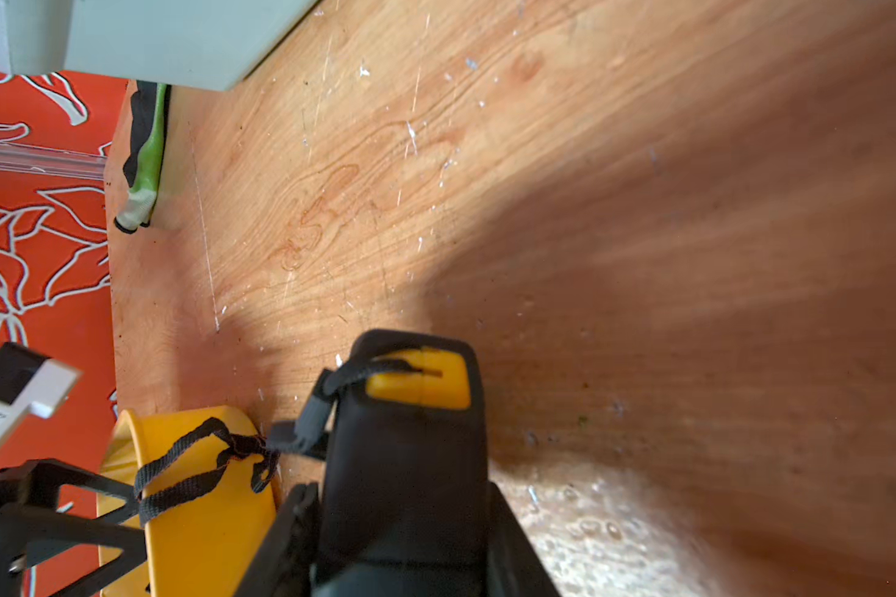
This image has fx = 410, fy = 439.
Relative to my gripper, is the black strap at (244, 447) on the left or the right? left
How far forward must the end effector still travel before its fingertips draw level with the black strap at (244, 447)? 0.102 metres
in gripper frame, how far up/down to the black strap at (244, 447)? down: 0.095 metres
